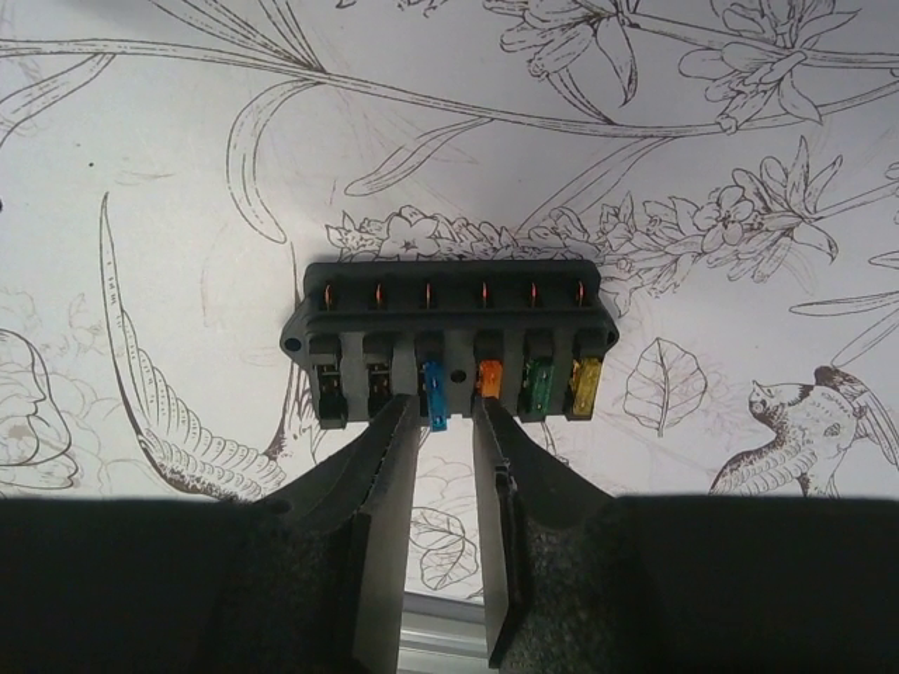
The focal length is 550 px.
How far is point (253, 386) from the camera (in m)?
0.200
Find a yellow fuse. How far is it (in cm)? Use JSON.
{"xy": [585, 382], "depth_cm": 16.9}
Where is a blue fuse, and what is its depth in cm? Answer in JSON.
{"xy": [431, 371], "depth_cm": 16.5}
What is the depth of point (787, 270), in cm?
19.0
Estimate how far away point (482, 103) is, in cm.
15.3
